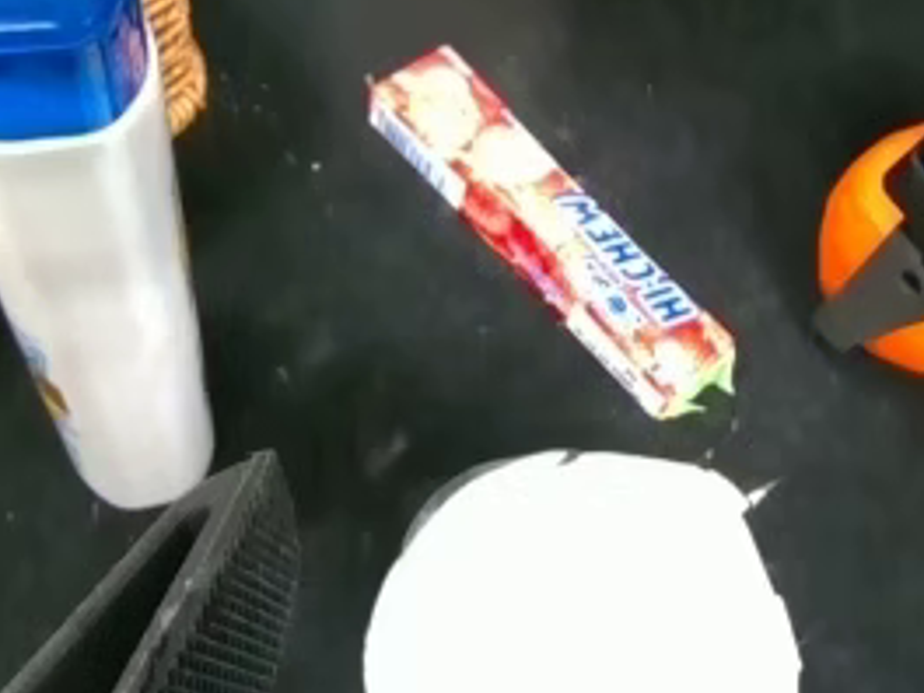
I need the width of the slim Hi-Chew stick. about 1.2 inches
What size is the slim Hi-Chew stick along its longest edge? about 5.1 inches
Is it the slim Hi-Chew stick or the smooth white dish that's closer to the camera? the smooth white dish
